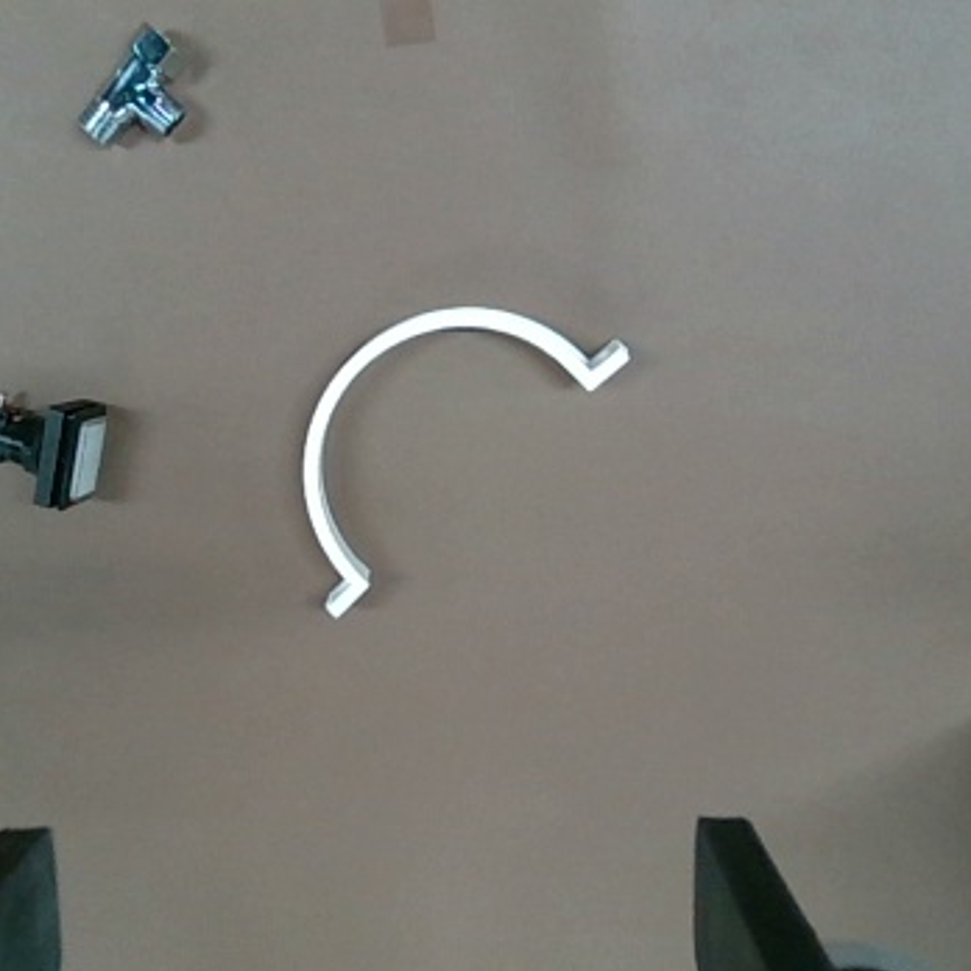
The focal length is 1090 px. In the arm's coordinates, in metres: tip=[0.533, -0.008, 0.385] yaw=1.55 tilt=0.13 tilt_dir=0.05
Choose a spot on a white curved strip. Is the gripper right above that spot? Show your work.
White curved strip: at (450, 319)
Spot straight below the gripper: (421, 393)
Gap right in the picture ≈ 0.016 m
Gap up in the picture ≈ 0.037 m
Picture right, in the arm's axes = (cos(yaw), sin(yaw)) = (cos(1.55), sin(1.55)) = (0.021, 1.000)
Picture up, in the arm's axes = (-sin(yaw), cos(yaw)) = (-1.000, 0.021)
Move = gap right × picture right + gap up × picture up = 0.016 × (0.021, 1.000) + 0.037 × (-1.000, 0.021) = (-0.037, 0.017) m
Goal = tip + move = (0.533, -0.008) + (-0.037, 0.017) = (0.496, 0.009) m
Length of the move = √((-0.037)² + 0.017²) = 0.041 m
Lined up (within 0.02 m)? 0.041 ≥ 0.02, so no
